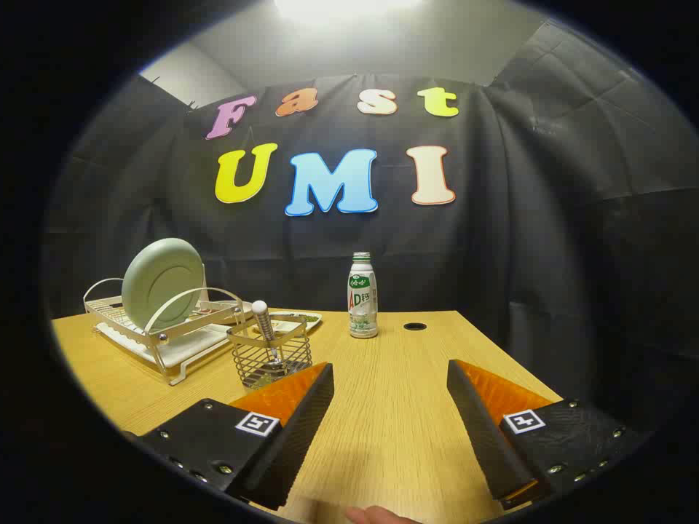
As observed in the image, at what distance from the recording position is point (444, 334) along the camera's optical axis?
47.7cm

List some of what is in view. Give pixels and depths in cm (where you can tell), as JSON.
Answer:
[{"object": "flat tray", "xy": [314, 319], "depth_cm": 59.8}, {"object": "pale green plate", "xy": [162, 283]}, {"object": "spoon", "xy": [263, 325], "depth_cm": 19.6}, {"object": "small wire basket", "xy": [269, 354]}, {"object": "white wire dish rack", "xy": [162, 331]}]

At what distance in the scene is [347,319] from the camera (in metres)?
0.66

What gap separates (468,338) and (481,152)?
836 mm

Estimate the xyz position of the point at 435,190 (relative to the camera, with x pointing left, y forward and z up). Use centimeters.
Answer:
(-30.8, 80.5, 31.0)

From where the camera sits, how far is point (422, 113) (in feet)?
2.71

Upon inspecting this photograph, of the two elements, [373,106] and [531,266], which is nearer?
[531,266]

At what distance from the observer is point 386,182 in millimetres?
836

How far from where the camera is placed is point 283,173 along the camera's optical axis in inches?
34.96

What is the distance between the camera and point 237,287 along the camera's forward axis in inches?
35.12

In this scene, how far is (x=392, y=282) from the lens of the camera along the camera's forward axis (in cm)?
81.9

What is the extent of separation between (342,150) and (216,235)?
65.4 centimetres

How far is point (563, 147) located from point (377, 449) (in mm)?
952

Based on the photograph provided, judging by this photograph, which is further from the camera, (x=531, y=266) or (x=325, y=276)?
(x=325, y=276)

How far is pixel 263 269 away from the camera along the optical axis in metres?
0.88

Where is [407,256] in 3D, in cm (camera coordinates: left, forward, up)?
(-20.0, 81.4, 2.3)

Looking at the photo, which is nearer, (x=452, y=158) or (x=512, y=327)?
(x=512, y=327)

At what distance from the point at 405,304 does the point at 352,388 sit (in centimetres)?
57.4
